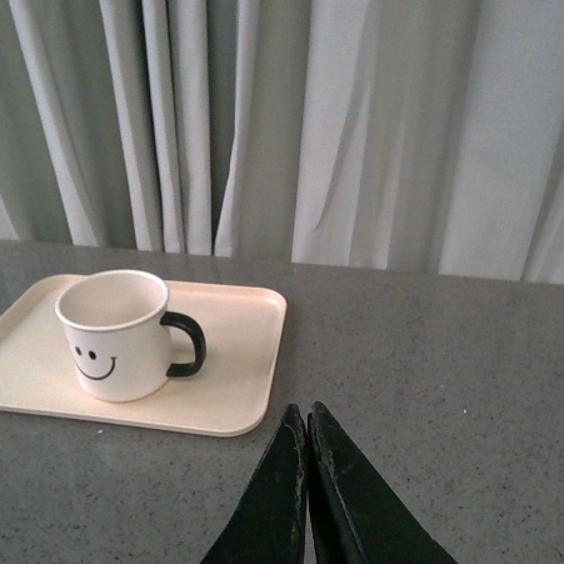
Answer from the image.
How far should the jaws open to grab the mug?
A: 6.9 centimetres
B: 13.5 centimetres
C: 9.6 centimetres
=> C
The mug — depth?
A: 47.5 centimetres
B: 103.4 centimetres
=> A
